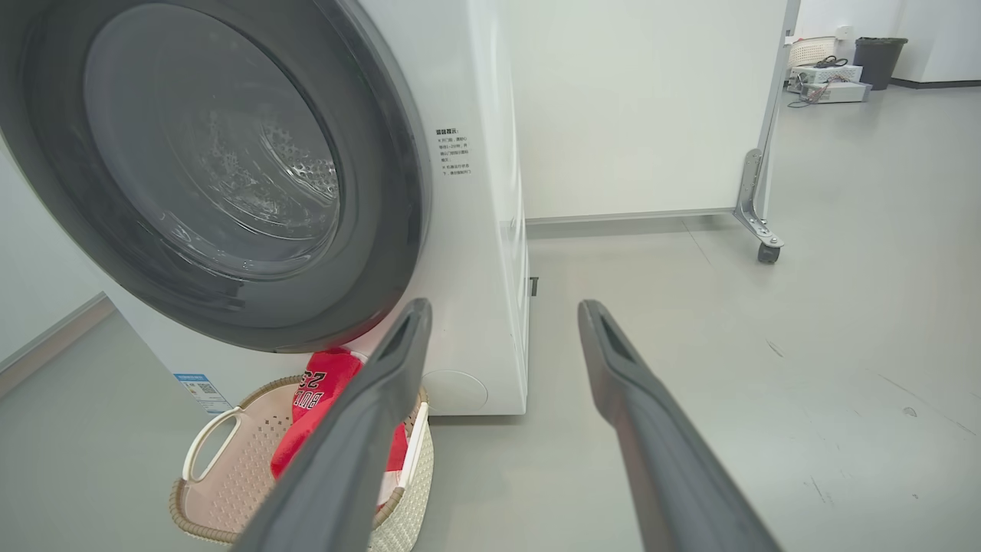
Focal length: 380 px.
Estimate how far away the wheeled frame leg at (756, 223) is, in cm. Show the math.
True size ≈ 24.4 cm
Edges: (743, 165), (766, 263)
Size in the image = √((766 - 743)² + (263 - 165)²) = 101 px
Distance = focal length · true size / size in the image = 380 · 24.4 / 101 = 91.8 cm
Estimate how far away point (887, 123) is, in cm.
159.5
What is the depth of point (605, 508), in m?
0.456
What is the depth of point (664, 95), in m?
0.817
